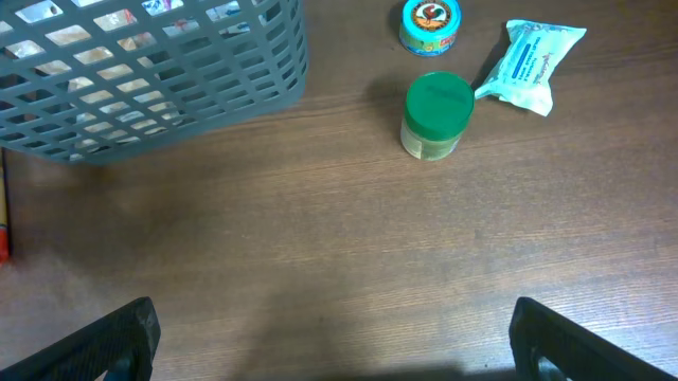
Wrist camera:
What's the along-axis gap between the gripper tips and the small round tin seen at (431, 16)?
Approx. 406 millimeters.

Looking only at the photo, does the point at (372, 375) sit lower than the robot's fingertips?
Yes.

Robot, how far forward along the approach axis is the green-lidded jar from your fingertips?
270 millimeters or so.

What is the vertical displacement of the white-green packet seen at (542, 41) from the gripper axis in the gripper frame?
Nudge it 63 millimeters up.

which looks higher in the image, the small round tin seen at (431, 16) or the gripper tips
The small round tin seen at (431, 16) is higher in the image.

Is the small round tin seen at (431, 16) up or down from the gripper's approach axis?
Shift up.

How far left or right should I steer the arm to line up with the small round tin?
Something like 116 millimeters right.

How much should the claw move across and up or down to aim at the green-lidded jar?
Jog 99 millimeters right and 9 millimeters up.

